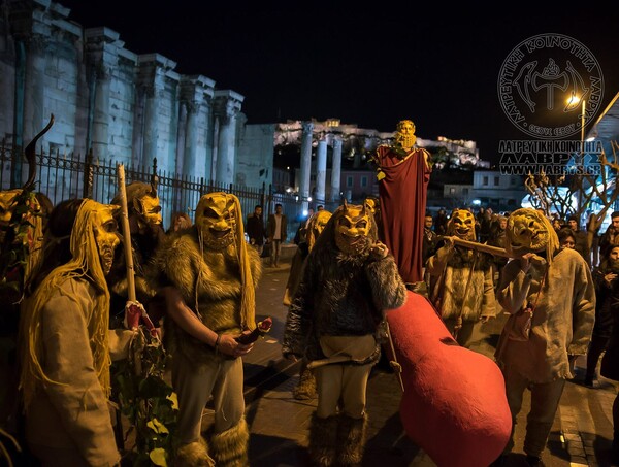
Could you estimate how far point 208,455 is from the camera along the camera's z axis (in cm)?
334

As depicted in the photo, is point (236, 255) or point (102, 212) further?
point (236, 255)

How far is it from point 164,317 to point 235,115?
2782 centimetres

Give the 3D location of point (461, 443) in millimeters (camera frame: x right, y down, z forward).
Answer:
(937, 1296, 3066)

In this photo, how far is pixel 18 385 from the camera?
2496 mm

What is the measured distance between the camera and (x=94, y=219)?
97.3 inches

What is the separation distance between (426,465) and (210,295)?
2473mm

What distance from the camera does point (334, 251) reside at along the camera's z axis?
12.4 feet

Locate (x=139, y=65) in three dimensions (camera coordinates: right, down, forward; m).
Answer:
(-7.64, -7.57, 22.42)

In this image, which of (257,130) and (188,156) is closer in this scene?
(188,156)

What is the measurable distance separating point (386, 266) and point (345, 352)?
69cm

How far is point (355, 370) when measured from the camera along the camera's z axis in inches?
145

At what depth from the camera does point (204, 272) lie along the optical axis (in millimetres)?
3201

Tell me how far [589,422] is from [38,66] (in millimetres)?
18061

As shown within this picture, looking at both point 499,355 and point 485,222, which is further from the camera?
point 485,222

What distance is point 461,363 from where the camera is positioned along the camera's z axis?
10.8 ft

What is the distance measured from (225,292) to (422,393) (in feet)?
4.83

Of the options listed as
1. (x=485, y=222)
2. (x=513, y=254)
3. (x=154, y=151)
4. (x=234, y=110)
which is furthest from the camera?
(x=234, y=110)

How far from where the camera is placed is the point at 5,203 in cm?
328

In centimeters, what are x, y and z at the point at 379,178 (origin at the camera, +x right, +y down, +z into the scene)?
(81, -64, 579)

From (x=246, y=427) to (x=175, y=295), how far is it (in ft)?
3.60

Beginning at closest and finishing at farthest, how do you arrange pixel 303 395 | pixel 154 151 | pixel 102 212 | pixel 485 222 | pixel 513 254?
pixel 102 212
pixel 513 254
pixel 303 395
pixel 485 222
pixel 154 151

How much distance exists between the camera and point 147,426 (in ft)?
8.21
